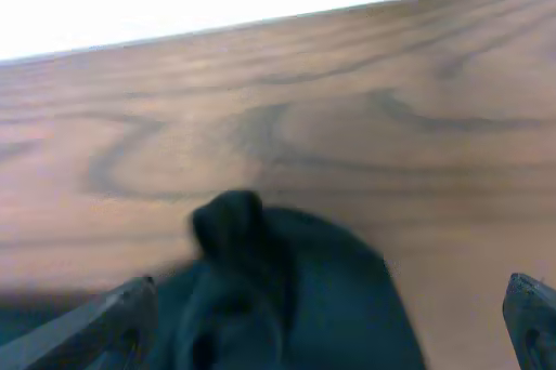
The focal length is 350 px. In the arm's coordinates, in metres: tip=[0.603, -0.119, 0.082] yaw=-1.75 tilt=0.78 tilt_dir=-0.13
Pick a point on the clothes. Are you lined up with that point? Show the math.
Clothes: pixel (278, 296)
Where the gripper would land if it went straight down: (335, 303)
Gap right in the image ≈ -0.029 m
Gap up in the image ≈ 0.003 m
Image right, in the arm's axes = (cos(yaw), sin(yaw)) = (cos(-1.75), sin(-1.75)) = (-0.178, -0.984)
Image up, in the arm's axes = (-sin(yaw), cos(yaw)) = (0.984, -0.178)
Move = gap right · image right + gap up · image up = -0.029 · (-0.178, -0.984) + 0.003 · (0.984, -0.178) = (0.008, 0.028) m
New position = tip + move = (0.603, -0.119) + (0.008, 0.028) = (0.611, -0.091) m
Length of the move = √(0.008² + 0.028²) = 0.029 m
Lined up (within 0.02 m)? 0.029 ≥ 0.02, so no
